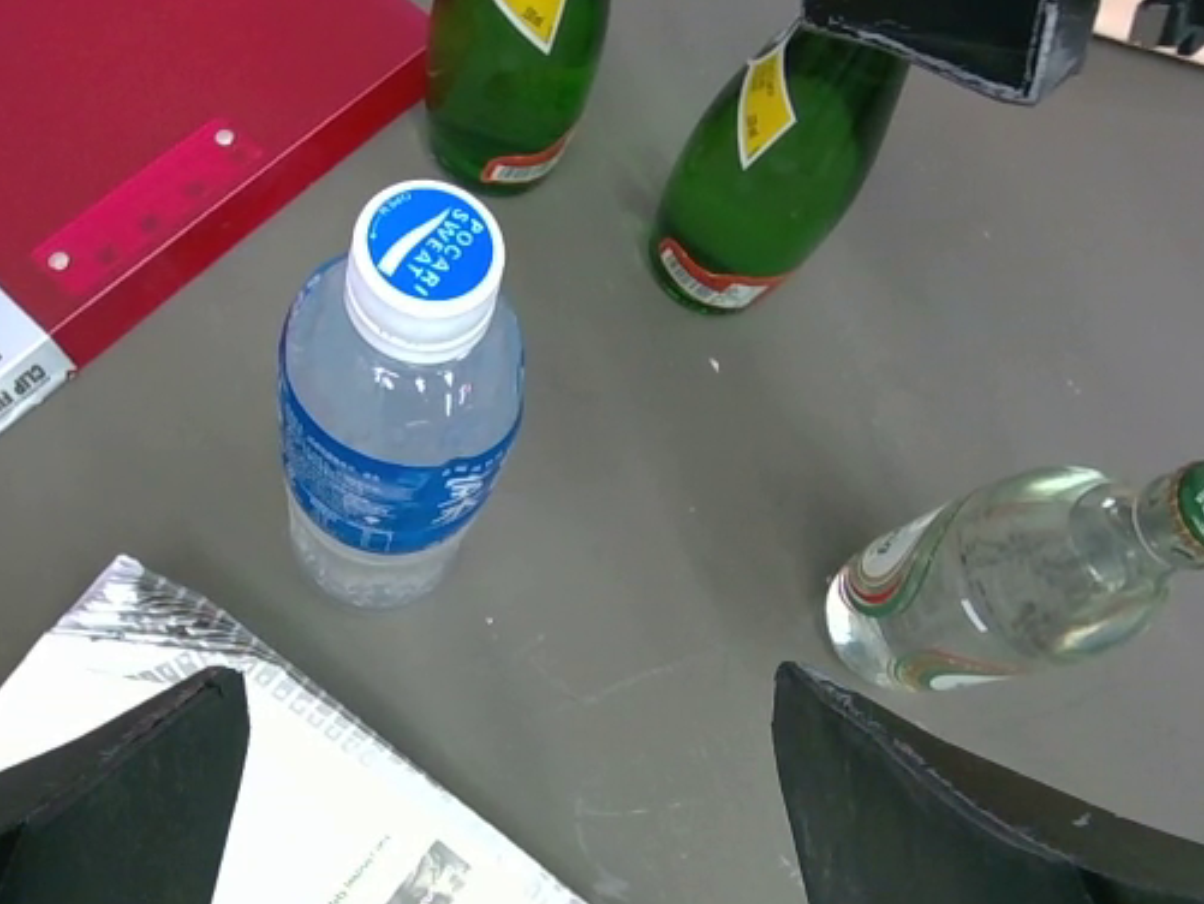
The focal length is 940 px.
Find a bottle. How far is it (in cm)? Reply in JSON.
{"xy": [1041, 571], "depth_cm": 27.9}
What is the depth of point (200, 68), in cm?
39.9
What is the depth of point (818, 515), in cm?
40.9
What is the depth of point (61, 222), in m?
0.373
